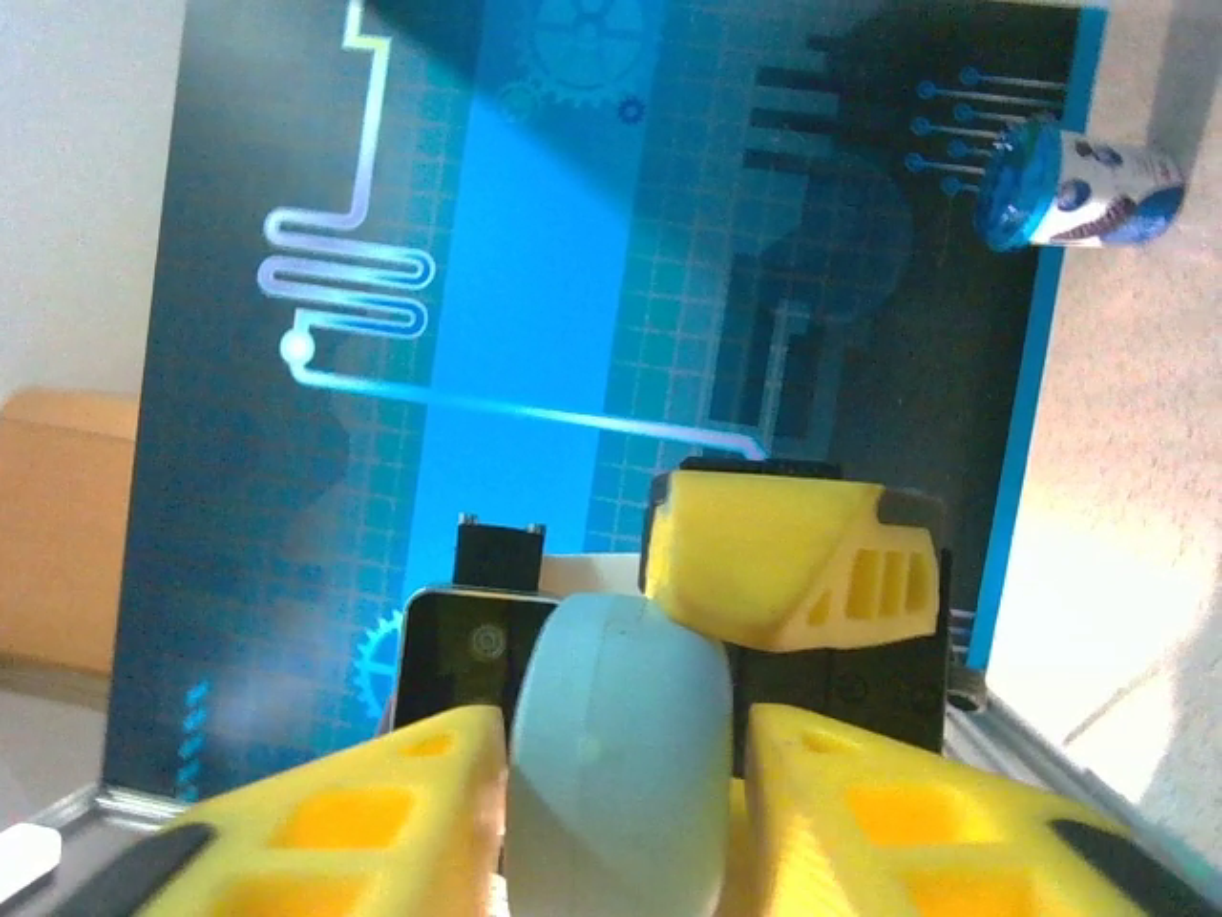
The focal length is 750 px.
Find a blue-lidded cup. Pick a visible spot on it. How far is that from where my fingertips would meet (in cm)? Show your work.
Where the fingertips would meet: pixel (624, 744), depth ≈ 9.3 cm
Blue-lidded cup: pixel (1058, 186), depth ≈ 50.6 cm
Ahead = object depth - fingertip depth = 50.6 - 9.3 = 41.3 cm
Right of the fingertips ≈ 30.3 cm
Down from the fingertips ≈ -22.6 cm
Total distance = sqrt(ahead^2 + right^2 + down^2) = sqrt(41.3^2 + 30.3^2 + (-22.6)^2) = 56.0 cm
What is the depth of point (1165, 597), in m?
0.46
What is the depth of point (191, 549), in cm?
84.6
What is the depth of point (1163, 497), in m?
0.48
